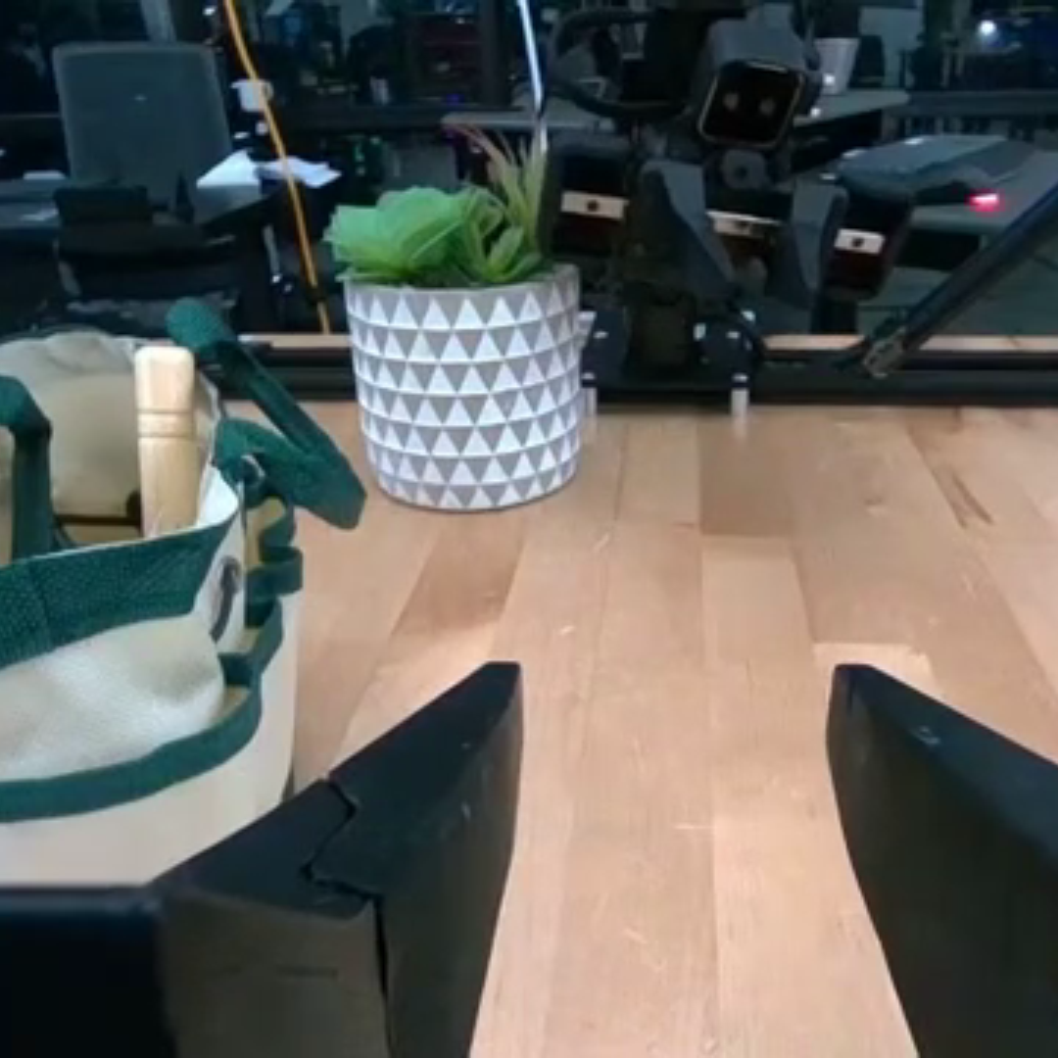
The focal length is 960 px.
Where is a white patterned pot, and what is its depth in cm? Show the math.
Pixel: (468, 354)
Edges: (361, 401), (581, 383)
Apparent span = sqrt((581 - 361)**2 + (401 - 383)**2) = 221 px
Physical span ~ 12.6 cm
Distance = focal length * physical span / apparent span = 960 * 12.6 / 221 = 54.7 cm
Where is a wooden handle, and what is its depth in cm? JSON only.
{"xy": [160, 365], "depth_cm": 24.4}
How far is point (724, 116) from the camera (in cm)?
46.7
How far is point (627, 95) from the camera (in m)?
0.490
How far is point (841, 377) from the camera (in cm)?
70.8
